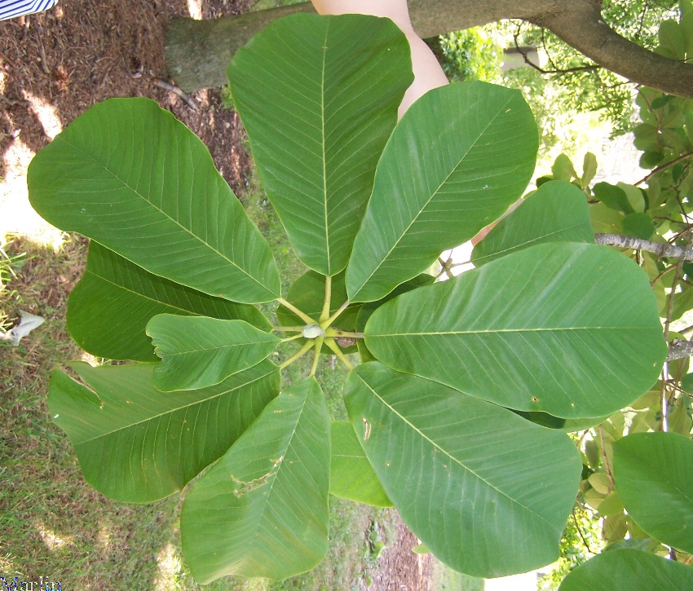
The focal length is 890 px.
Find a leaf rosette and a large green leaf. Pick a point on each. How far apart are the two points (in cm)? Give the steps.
Leaf rosette: pixel (342, 308), depth ≈ 86.6 cm
Large green leaf: pixel (531, 331), depth ≈ 79.2 cm
Difference across the image ≈ 17.0 cm
Depth difference = 86.6 - 79.2 = 7.4 cm
Total distance = √(difference across the image² + depth difference²) = √(17.0² + 7.4²) = 18.5 cm
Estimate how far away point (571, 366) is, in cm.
78.1
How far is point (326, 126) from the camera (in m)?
0.805
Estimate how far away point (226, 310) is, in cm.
87.7
